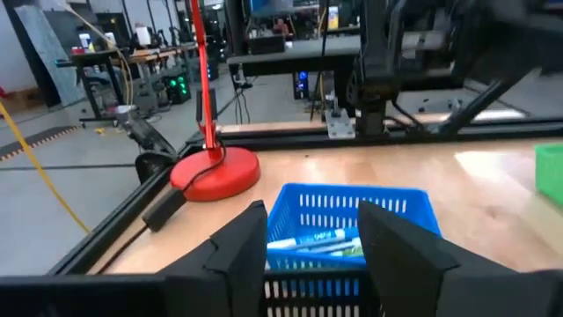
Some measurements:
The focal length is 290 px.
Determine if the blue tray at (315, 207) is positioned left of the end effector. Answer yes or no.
No
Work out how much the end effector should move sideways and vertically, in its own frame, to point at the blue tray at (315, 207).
25mm to the right, 106mm down
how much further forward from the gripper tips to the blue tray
Approx. 193mm
